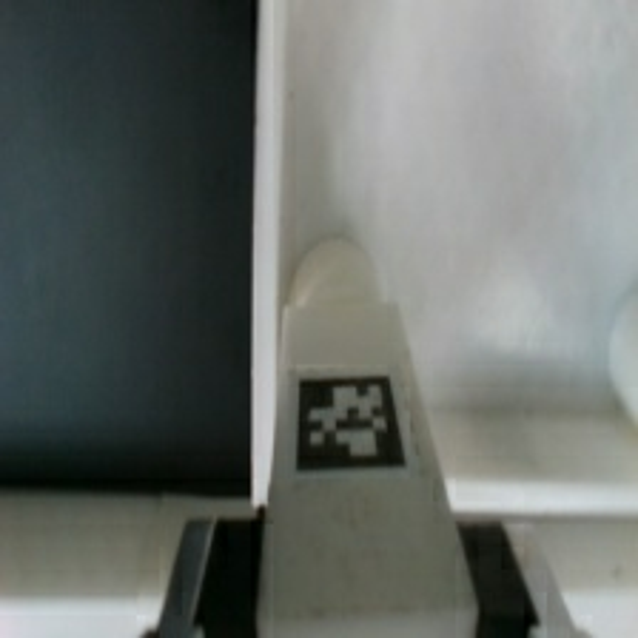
From where the picture was taken, pixel (24, 203) is about 14.1 cm away.
The distance between the lens and pixel (180, 200) is 14.2 cm.
Between pixel (115, 44) and pixel (536, 411), the nearer to the camera turns out to be pixel (115, 44).
Measured from the camera, pixel (232, 192) is 14.3 cm away.
Relative to the camera, pixel (309, 172) sits at a depth of 13.8 cm.
The 3D distance between pixel (232, 192) and pixel (309, 172) comes to 2.5 cm.
Pixel (21, 596) is at a depth of 14.7 cm.
